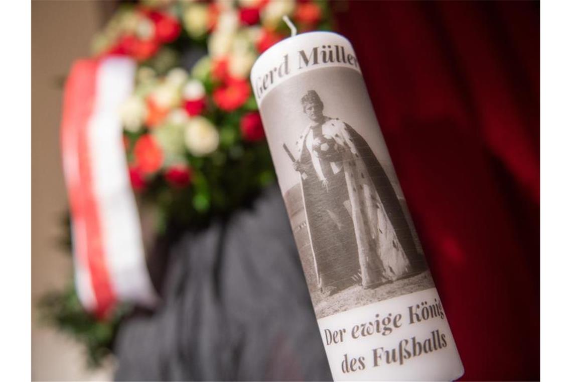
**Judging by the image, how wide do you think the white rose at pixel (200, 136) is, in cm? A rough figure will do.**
roughly 6 centimeters

